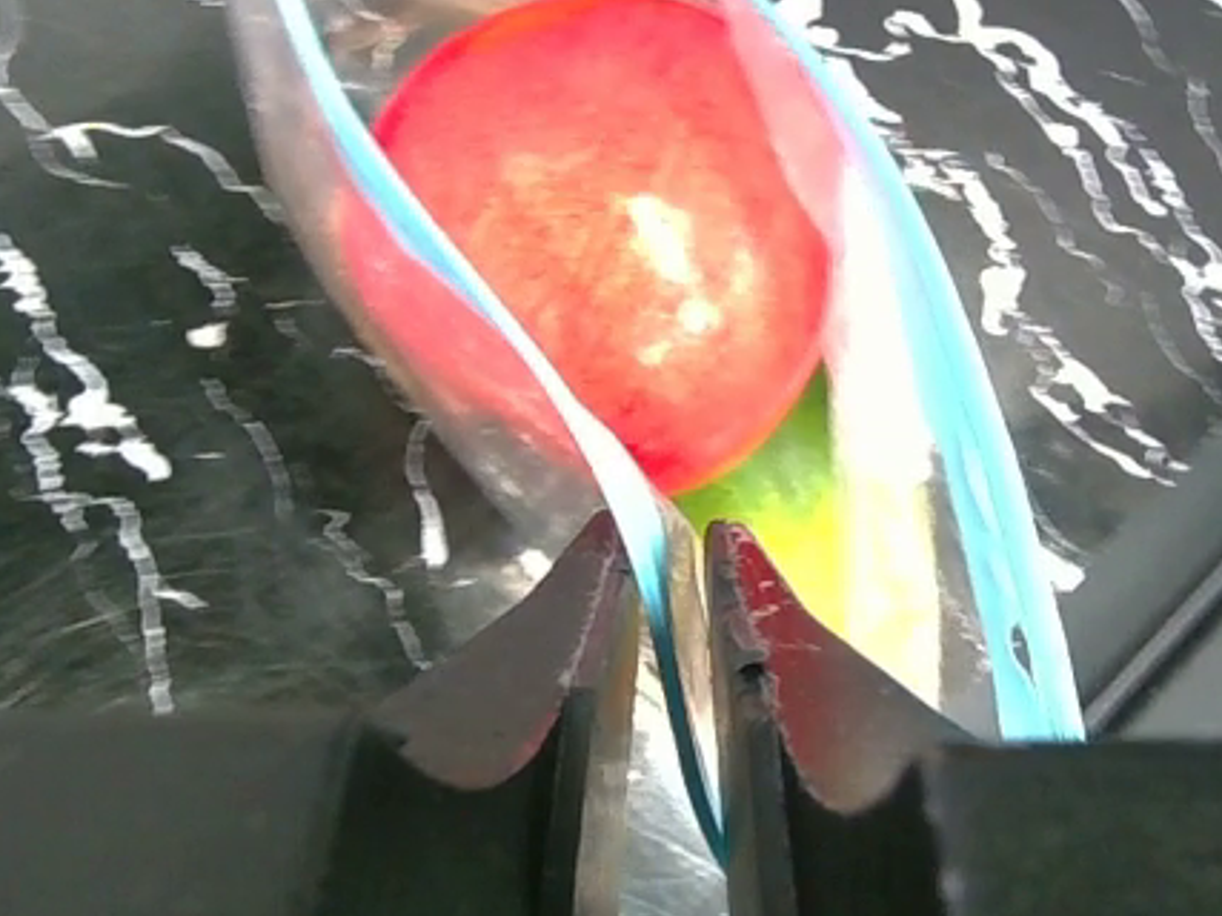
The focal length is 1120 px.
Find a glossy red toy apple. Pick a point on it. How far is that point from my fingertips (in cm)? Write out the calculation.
Where the fingertips would meet: at (673, 553), depth ≈ 14.9 cm
Glossy red toy apple: at (585, 138), depth ≈ 16.8 cm
Ahead = object depth - fingertip depth = 16.8 - 14.9 = 1.9 cm
Right of the fingertips ≈ -1.4 cm
Down from the fingertips ≈ -6.0 cm
Distance = √(ahead² + right² + down²) = √(1.9² + (-1.4)² + (-6.0)²) = 6.4 cm
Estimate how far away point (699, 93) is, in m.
0.173
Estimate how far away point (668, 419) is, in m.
0.166
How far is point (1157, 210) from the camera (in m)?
0.354
